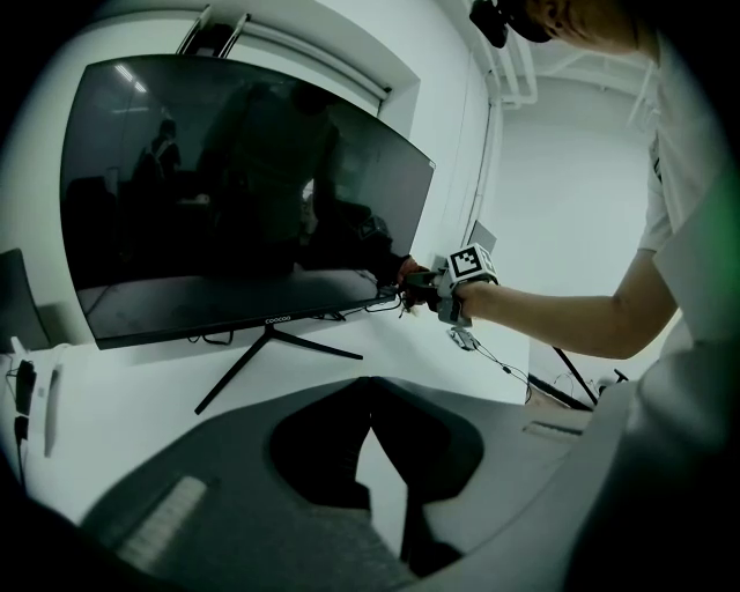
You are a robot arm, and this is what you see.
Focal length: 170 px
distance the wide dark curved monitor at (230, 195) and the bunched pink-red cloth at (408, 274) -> It comes to 0.370 meters.
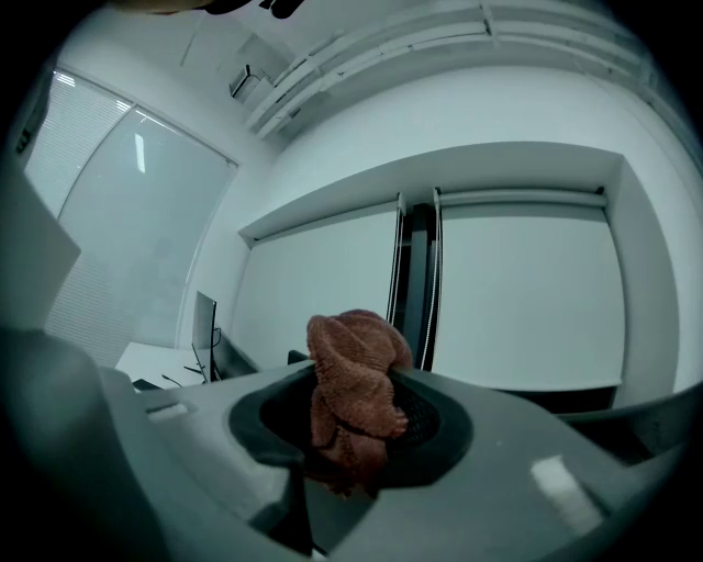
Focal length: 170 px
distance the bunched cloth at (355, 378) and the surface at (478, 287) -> It comes to 0.522 meters.
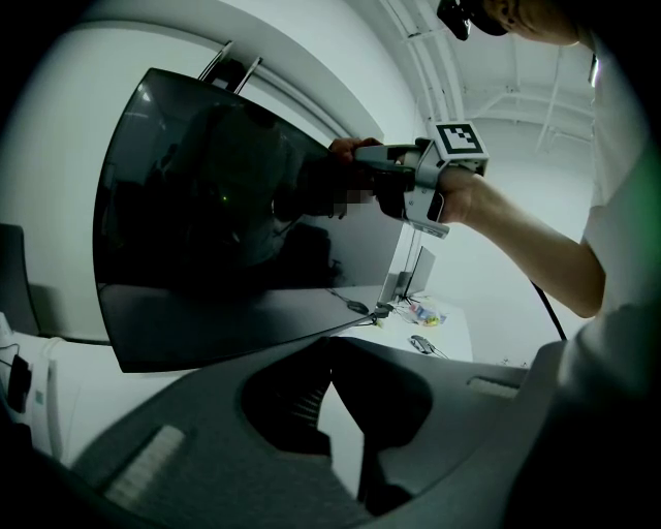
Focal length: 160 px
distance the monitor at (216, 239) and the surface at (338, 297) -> It comes to 0.263 meters.
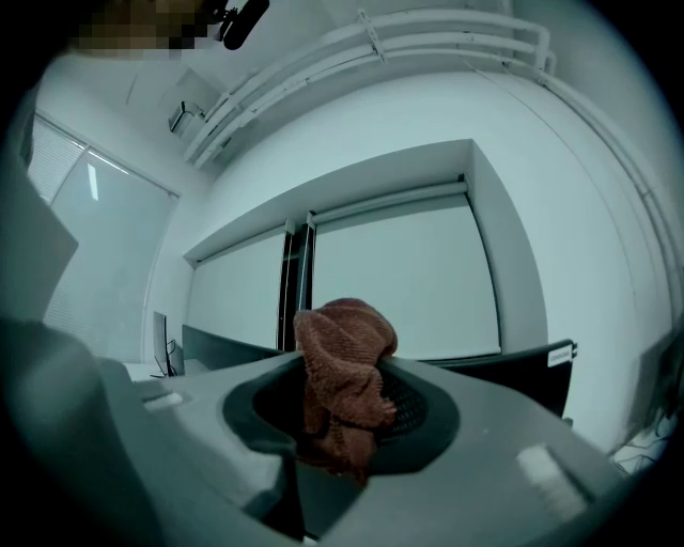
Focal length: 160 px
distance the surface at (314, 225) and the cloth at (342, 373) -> It comes to 0.778 meters.
